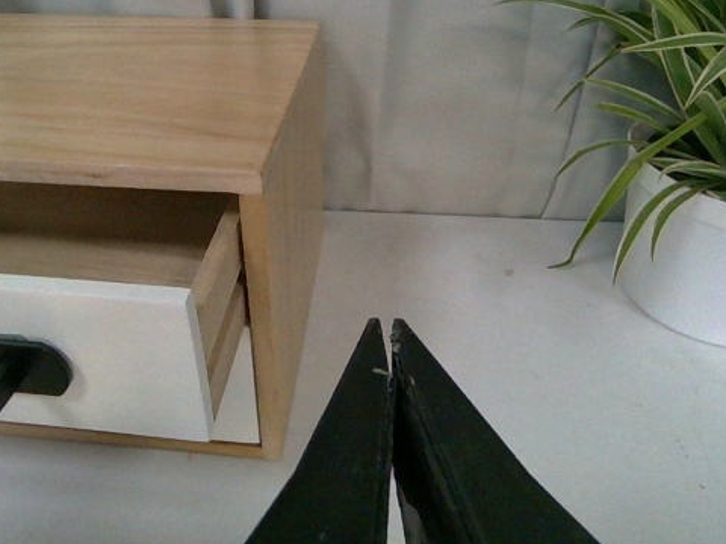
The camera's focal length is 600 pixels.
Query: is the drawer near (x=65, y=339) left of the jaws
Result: Yes
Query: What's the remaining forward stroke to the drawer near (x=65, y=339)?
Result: The forward offset of the drawer near (x=65, y=339) from the gripper's fingertips along the tool axis is 9.8 centimeters.
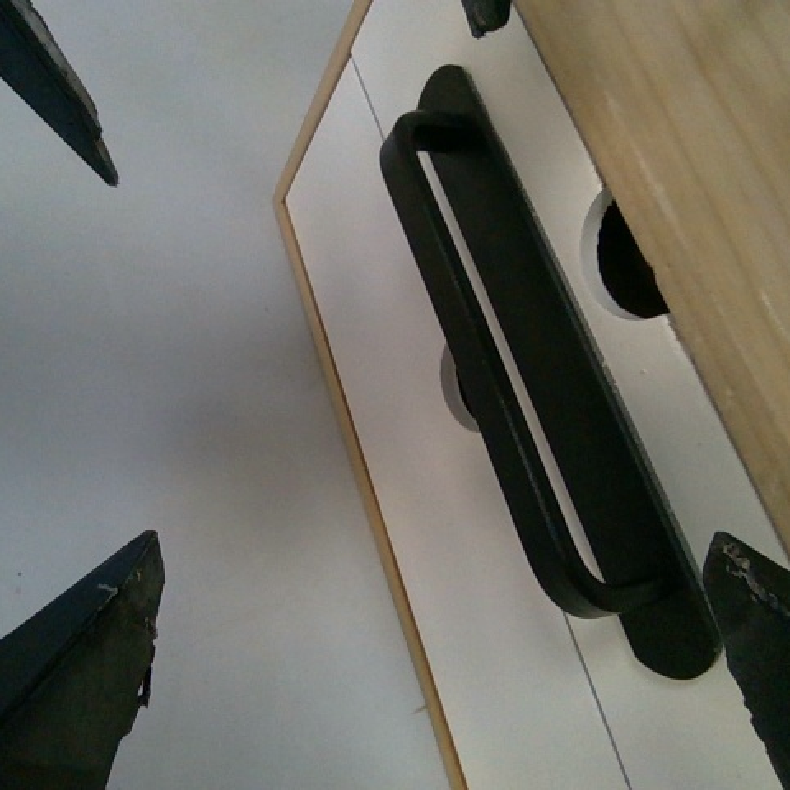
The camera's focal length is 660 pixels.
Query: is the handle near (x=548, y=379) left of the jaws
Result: No
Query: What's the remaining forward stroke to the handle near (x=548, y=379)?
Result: The forward offset of the handle near (x=548, y=379) from the gripper's fingertips along the tool axis is 10.4 centimeters.
